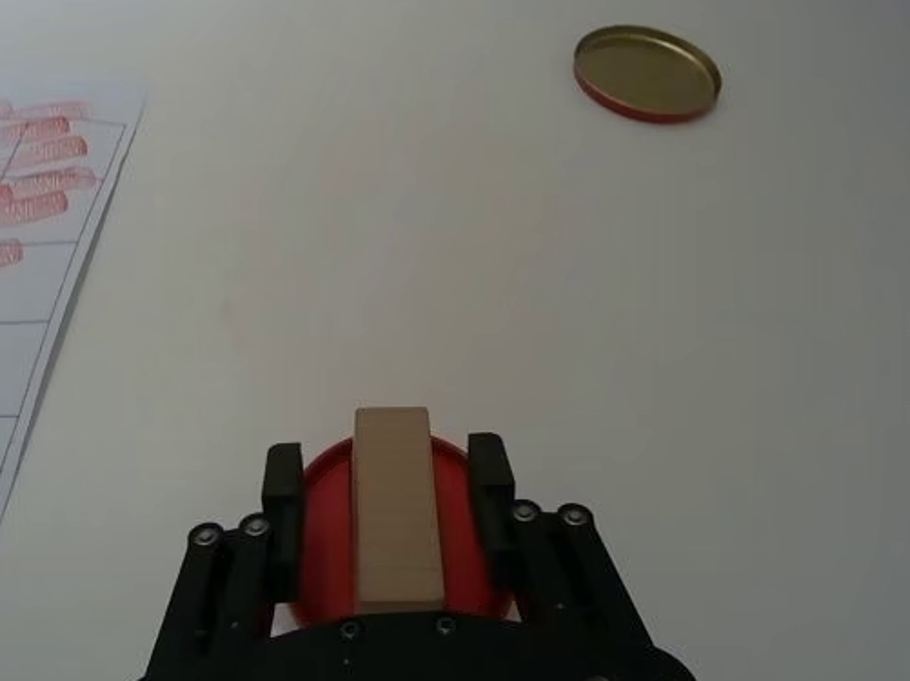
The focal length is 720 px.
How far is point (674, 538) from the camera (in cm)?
21.7
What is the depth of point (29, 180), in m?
0.282
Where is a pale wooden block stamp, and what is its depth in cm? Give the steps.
Pixel: (391, 527)
Edges: (355, 510), (437, 508)
Apparent span = √((437 - 355)² + (510 - 508)²) = 82 px
Physical span ≈ 1.6 cm
Depth = focal length · physical span / apparent span = 720 · 1.6 / 82 = 14.0 cm
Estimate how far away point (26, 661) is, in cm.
19.1
